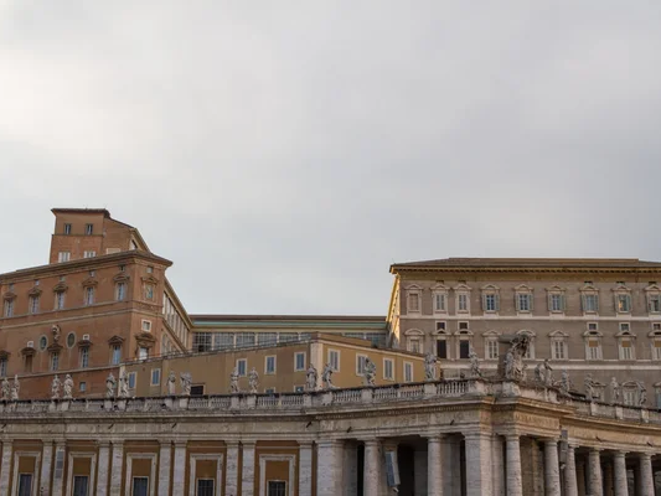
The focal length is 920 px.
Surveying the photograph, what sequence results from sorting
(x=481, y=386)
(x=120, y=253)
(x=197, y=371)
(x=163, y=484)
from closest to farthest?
(x=481, y=386)
(x=163, y=484)
(x=197, y=371)
(x=120, y=253)

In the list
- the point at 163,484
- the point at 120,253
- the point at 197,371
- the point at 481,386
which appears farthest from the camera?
the point at 120,253

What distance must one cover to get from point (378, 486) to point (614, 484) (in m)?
16.8

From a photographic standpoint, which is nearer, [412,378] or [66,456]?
[66,456]

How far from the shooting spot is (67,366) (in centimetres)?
7871

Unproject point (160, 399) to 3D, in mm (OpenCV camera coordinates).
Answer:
(-9948, 8897, 54016)

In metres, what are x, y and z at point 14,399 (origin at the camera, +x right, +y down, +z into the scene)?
(-20.58, 9.89, 60.00)

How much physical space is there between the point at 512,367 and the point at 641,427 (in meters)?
14.4

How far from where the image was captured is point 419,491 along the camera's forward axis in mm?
47678

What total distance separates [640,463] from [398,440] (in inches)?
676

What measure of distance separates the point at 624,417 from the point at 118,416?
97.5 feet

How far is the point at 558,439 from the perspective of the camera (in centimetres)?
4605

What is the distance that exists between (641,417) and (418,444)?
1550 cm

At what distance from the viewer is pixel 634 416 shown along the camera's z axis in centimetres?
5487

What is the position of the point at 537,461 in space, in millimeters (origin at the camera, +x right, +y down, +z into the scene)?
(10212, 10551, 45579)

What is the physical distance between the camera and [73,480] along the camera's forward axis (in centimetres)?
5549

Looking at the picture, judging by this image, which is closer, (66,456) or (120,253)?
(66,456)

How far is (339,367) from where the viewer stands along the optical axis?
6360cm

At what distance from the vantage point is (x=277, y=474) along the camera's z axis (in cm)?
5002

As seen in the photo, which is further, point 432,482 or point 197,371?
point 197,371

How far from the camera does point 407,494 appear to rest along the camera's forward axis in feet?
160

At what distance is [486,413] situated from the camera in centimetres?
4341

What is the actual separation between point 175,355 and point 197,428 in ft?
58.9
